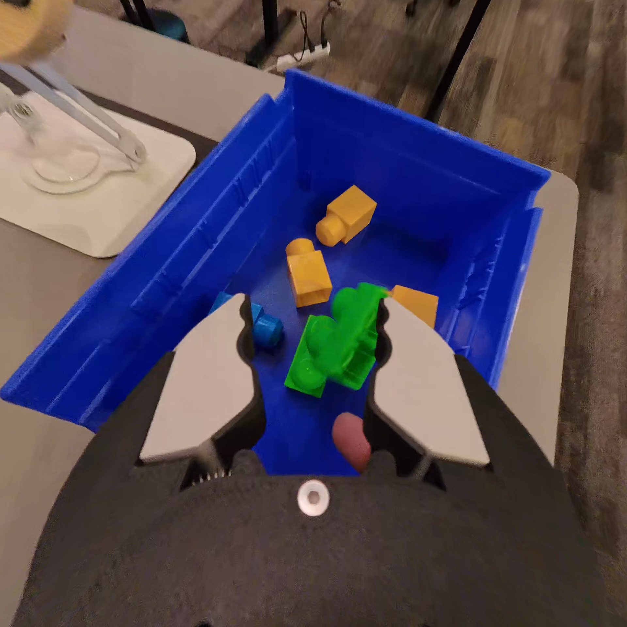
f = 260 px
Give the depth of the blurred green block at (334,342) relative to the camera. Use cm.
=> It's 16.4 centimetres away.
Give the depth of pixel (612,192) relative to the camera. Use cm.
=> It's 134.4 centimetres away.
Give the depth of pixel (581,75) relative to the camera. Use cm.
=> It's 163.6 centimetres away.
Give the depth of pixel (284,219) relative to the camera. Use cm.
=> It's 28.2 centimetres away.
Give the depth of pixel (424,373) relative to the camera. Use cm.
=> It's 8.3 centimetres away.
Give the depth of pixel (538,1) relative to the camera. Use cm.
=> It's 188.0 centimetres away.
